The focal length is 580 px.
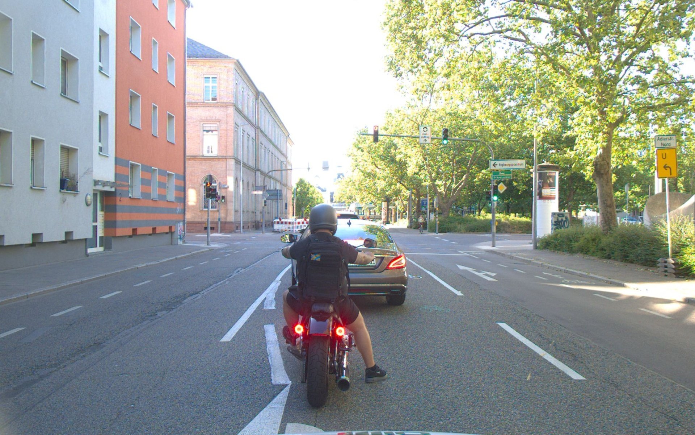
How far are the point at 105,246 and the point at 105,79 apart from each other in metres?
5.82

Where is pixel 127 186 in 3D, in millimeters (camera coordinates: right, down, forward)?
(-8323, -953, 21554)

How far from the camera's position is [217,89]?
48223mm

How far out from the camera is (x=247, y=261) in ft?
65.5

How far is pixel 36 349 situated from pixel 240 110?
4512 cm

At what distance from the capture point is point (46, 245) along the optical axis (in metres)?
17.0

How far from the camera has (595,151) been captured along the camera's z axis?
22.7 metres

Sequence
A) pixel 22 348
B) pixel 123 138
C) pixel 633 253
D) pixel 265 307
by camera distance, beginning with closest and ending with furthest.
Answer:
pixel 22 348 < pixel 265 307 < pixel 633 253 < pixel 123 138

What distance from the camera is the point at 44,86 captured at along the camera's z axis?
16.6 meters

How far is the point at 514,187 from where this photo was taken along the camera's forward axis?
60.9 metres

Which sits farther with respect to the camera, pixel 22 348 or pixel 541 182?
pixel 541 182

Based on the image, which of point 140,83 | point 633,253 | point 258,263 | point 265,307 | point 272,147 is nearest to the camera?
point 265,307

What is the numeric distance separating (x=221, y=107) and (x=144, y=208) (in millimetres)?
24856

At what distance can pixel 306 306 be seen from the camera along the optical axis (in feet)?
16.3

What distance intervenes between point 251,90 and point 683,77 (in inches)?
1673

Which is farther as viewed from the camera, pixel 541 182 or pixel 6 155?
pixel 541 182

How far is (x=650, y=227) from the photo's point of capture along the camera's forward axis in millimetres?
17966

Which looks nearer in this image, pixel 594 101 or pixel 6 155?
pixel 6 155

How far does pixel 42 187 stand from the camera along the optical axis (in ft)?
54.0

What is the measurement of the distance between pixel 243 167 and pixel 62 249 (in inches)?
1404

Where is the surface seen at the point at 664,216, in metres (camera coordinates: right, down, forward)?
(9.49, 0.09, 17.80)

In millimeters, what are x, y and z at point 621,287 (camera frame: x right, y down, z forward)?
(6220, 1626, 13552)

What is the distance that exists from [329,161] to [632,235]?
118 ft
